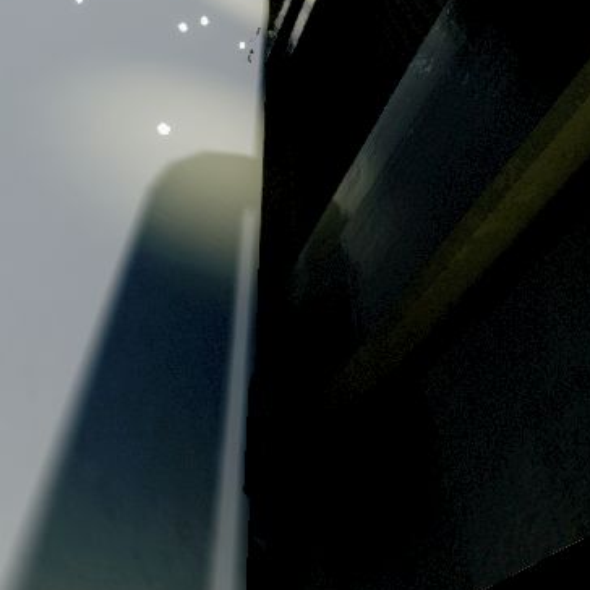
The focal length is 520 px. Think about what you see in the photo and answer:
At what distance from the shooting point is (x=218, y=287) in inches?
181

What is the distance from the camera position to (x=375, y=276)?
2.52 m

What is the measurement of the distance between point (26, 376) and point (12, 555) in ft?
3.55

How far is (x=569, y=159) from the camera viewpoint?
1.77 meters

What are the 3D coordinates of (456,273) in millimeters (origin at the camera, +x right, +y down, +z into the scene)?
(638, -90, 2094)

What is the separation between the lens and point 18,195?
14.3ft

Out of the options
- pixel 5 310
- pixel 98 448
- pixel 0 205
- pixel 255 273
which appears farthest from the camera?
pixel 255 273

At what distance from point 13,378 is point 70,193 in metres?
2.06

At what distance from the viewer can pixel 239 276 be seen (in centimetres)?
485

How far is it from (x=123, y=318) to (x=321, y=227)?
1704mm

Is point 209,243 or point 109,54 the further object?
point 109,54

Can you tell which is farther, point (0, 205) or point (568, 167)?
point (0, 205)

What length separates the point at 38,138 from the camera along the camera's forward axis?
16.4 feet

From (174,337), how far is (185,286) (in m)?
0.61

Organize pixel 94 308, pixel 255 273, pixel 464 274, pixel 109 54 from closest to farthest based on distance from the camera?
pixel 464 274
pixel 94 308
pixel 255 273
pixel 109 54

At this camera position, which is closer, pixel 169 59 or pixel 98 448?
pixel 98 448

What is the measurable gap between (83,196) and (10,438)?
2474 millimetres

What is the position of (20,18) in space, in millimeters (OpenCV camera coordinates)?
(-3633, -3656, 6629)

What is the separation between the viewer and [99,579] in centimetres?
267

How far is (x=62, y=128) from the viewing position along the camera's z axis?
17.4 ft

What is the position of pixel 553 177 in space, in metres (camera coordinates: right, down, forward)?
(0.88, -0.41, 1.82)

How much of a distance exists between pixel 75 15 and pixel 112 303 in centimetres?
573

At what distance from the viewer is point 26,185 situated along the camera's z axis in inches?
176
